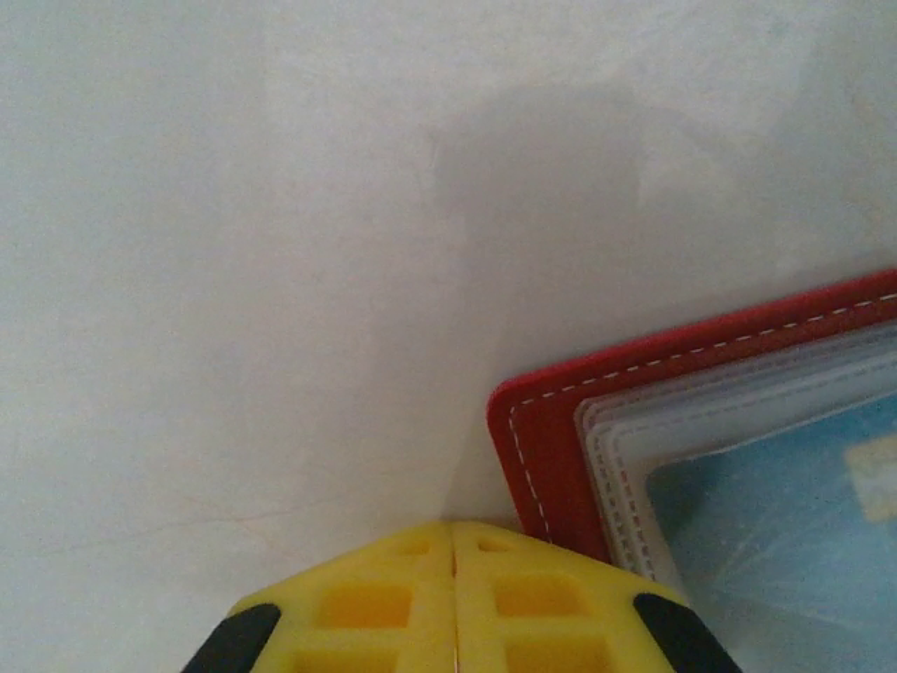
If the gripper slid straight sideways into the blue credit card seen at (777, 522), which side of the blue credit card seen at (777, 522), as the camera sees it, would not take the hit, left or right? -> right
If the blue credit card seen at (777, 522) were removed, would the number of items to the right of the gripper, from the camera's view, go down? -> yes
